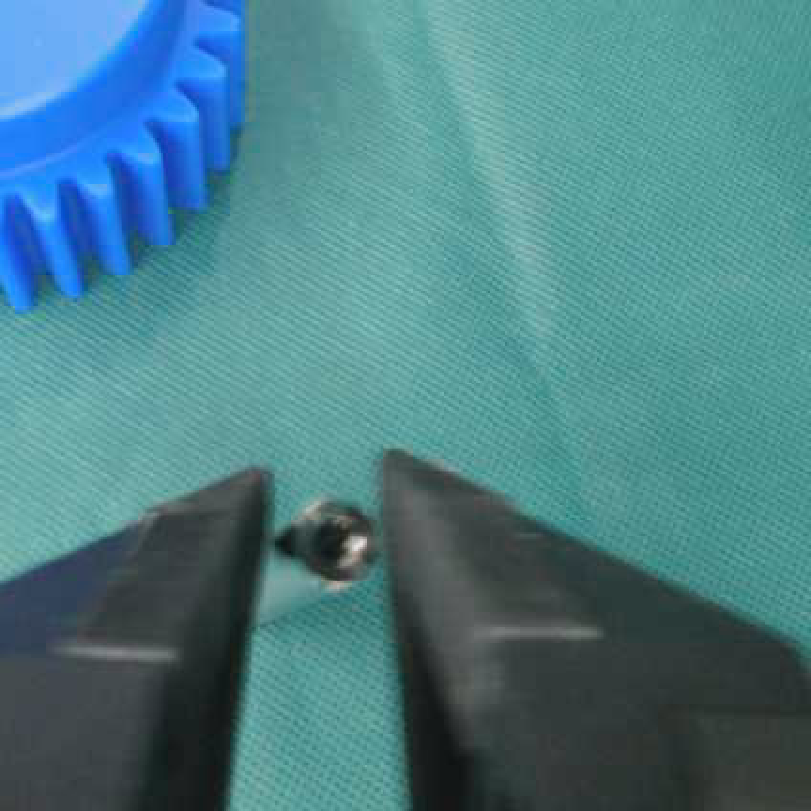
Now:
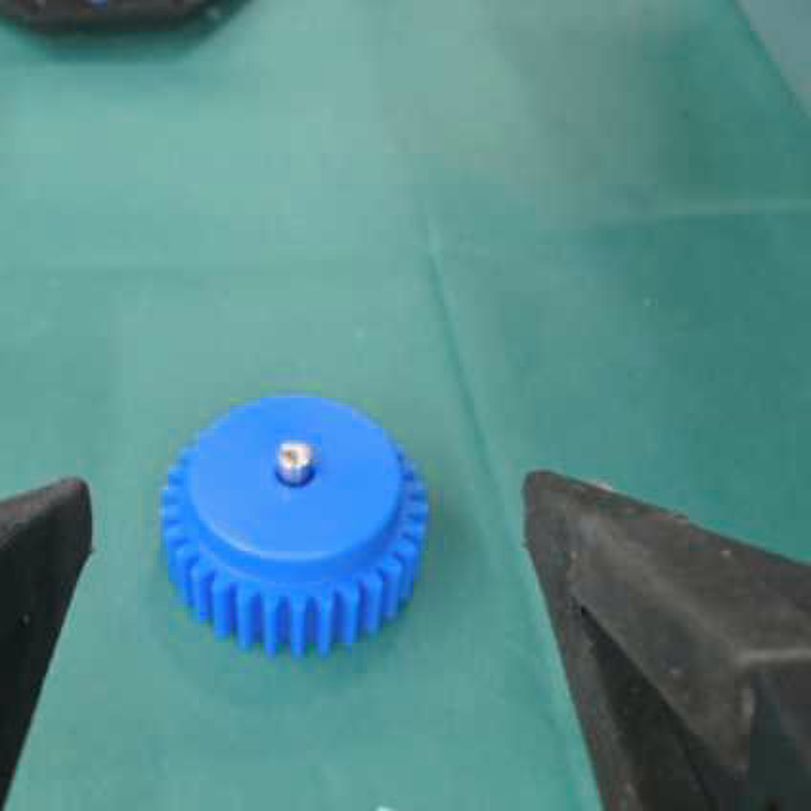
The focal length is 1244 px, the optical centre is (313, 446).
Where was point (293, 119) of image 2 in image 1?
out of view
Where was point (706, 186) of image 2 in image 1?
out of view
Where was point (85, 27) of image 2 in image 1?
out of view
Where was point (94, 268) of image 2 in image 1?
out of view
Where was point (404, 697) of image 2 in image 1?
[235, 365]
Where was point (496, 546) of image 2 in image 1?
[389, 37]
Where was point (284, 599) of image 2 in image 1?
out of view
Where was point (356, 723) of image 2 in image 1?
[146, 432]
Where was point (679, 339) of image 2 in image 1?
out of view
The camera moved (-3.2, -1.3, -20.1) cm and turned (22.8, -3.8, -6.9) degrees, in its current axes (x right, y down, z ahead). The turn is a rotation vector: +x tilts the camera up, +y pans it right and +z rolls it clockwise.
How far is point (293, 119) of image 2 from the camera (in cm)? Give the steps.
Same point in image 1: out of view, so can't triangulate
Depth by eye ≈ 59.6 cm
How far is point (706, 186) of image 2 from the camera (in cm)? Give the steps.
Same point in image 1: out of view, so can't triangulate
Depth by eye ≈ 56.9 cm
